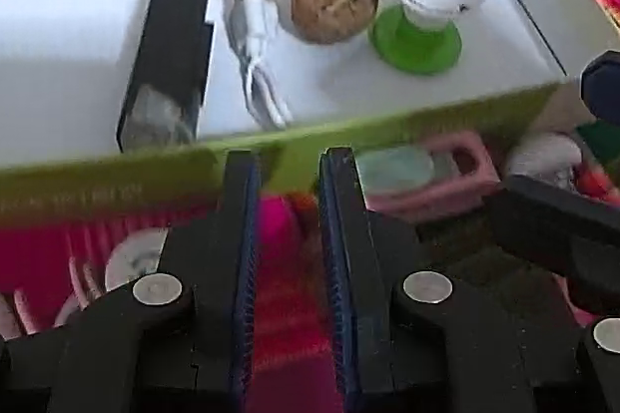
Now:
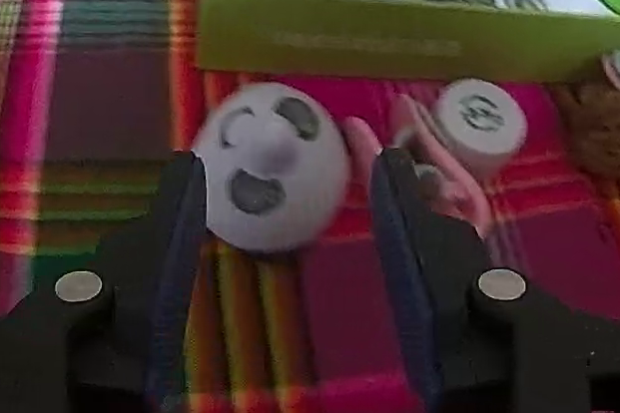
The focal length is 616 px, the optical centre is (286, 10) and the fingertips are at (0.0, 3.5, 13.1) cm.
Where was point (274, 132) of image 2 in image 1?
out of view
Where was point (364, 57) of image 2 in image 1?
[45, 211]
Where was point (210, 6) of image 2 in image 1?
out of view
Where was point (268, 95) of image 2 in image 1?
out of view
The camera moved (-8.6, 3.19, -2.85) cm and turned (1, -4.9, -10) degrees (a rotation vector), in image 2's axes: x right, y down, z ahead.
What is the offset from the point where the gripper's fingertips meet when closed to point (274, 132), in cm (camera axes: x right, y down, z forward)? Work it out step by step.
Match in image 1: out of view, so can't triangulate
Depth by eye ≈ 14.9 cm
Right of the camera = (x - centre x) · depth / focal length = (274 - 286) · 14.9 / 616 = -0.3 cm
Down from the camera = (y - centre y) · depth / focal length = (132 - 10) · 14.9 / 616 = 3.0 cm
Offset = (right, down, depth) - fingertips = (-0.3, 3.0, 14.9) - (0.0, 3.5, 13.1) = (-0.3, -0.5, 1.8) cm
Between the fingers? no
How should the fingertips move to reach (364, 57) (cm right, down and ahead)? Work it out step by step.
Match in image 1: (45, 211)
Lens distortion: too large to triangulate
Depth by eye ≈ 18.5 cm
Right of the camera = (x - centre x) · depth / focal length = (364 - 286) · 18.5 / 616 = 2.3 cm
Down from the camera = (y - centre y) · depth / focal length = (57 - 10) · 18.5 / 616 = 1.4 cm
Offset = (right, down, depth) - fingertips = (2.3, 1.4, 18.5) - (0.0, 3.5, 13.1) = (2.3, -2.1, 5.4) cm
Between the fingers? no
